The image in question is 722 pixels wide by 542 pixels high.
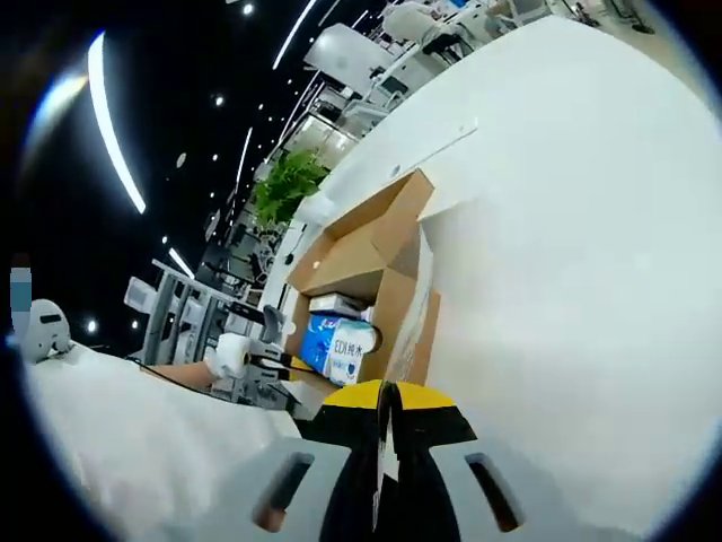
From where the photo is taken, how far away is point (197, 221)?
364.8 centimetres

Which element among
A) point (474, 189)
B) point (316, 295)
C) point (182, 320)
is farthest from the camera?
point (182, 320)

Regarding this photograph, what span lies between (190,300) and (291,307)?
1880mm

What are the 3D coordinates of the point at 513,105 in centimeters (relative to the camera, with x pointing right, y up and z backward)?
(24.4, 31.2, -29.9)

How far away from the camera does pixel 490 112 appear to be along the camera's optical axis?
1.147 feet

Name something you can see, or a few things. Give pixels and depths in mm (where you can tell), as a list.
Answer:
- green plant (282,186): 772 mm
- white sleeve (124,440)
- white table (564,260): 177 mm
- EDI pack (344,340): 311 mm

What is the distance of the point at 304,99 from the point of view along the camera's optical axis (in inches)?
184.78

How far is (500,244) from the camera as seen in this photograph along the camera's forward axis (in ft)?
0.82

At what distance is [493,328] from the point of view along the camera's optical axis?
0.716 feet

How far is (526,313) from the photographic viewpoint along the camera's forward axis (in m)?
0.19

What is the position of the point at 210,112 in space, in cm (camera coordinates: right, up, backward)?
(-260.3, 252.3, -227.5)

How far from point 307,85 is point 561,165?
6616 millimetres

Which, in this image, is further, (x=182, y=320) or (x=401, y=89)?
(x=401, y=89)

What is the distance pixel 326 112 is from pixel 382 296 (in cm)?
640.7

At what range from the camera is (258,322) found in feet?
3.40

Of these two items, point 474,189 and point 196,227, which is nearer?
point 474,189

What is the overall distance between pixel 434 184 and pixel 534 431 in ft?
1.32

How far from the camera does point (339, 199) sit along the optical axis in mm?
911
